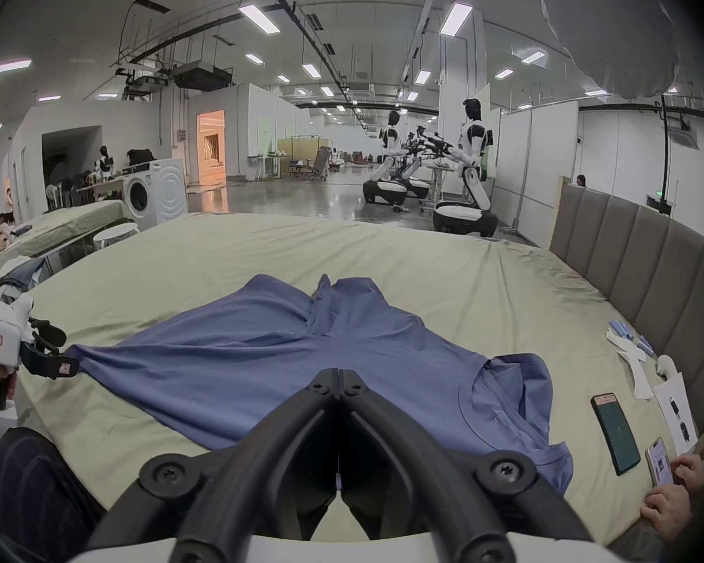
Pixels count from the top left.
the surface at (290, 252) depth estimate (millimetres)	720
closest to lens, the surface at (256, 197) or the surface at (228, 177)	surface at (256, 197)
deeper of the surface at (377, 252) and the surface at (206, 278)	surface at (377, 252)
